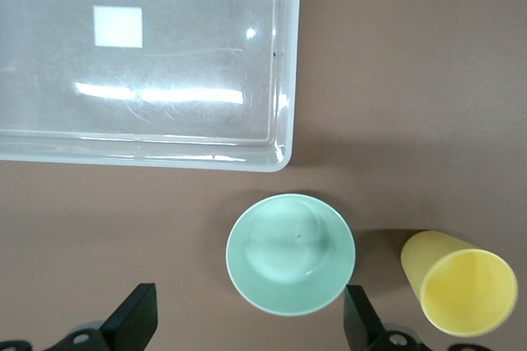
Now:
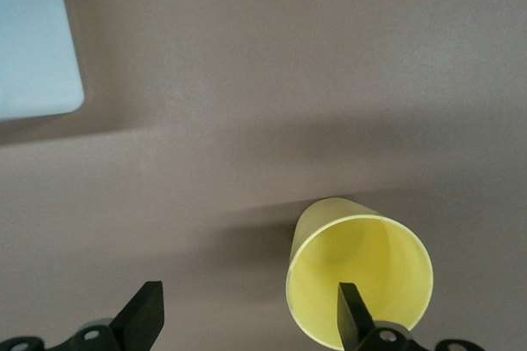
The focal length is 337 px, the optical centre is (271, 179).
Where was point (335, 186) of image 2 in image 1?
[434, 222]
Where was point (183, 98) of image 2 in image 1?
[343, 148]
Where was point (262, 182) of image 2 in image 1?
[385, 212]
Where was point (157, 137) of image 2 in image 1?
[320, 171]
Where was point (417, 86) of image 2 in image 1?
[502, 162]
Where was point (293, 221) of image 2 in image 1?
[401, 243]
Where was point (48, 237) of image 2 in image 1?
[228, 229]
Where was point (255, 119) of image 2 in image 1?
[389, 169]
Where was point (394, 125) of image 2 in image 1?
[482, 186]
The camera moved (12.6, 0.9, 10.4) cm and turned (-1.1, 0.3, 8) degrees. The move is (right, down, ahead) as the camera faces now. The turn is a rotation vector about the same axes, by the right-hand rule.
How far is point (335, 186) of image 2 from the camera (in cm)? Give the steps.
Match in image 1: (434, 222)
Lens distortion: small
Corrected for the turn = (434, 222) rotated by (1.1, -0.3, -8) degrees = (435, 192)
Disparity in x = 435 − 335 = 100 px
Pixels from centre = 435 − 271 = 164 px
Depth = (focal length × move right − pixels from centre × move ahead) ÷ disparity = (337 × 12.6 − 164 × 10.4) ÷ 100 = (4246.2 − 1705.6) ÷ 100 = 2540.6 ÷ 100 = 25.4 cm
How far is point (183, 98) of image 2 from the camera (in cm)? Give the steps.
Match in image 1: (343, 148)
Lens distortion: small
Corrected for the turn = (343, 148) rotated by (1.1, -0.3, -8) degrees = (336, 132)
Disparity in x = 336 − 183 = 153 px
Pixels from centre = 336 − 271 = 65 px
Depth = (focal length × move right − pixels from centre × move ahead) ÷ disparity = (337 × 12.6 − 65 × 10.4) ÷ 153 = (4246.2 − 676) ÷ 153 = 3570.2 ÷ 153 = 23.3 cm
